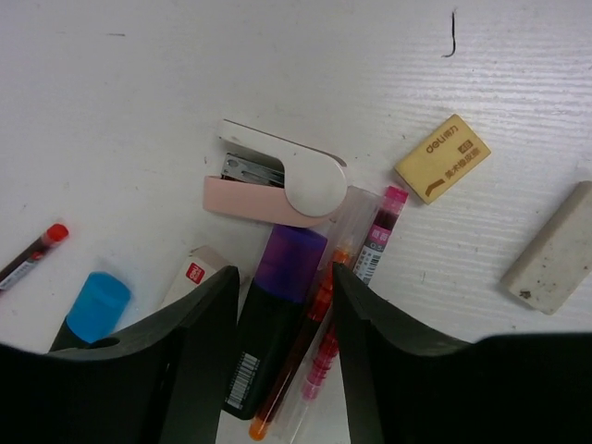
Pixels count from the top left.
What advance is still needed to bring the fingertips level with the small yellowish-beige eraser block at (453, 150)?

Close to 0.038 m.

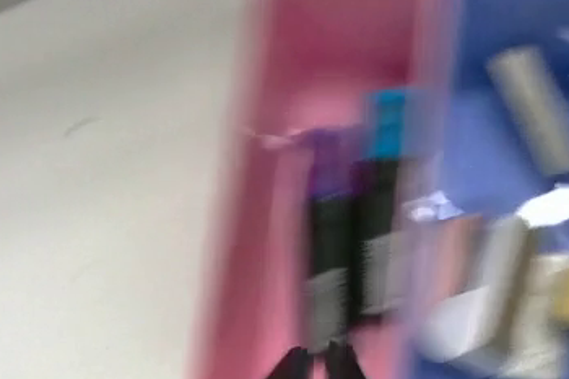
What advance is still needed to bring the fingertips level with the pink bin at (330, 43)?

Close to 0.180 m.

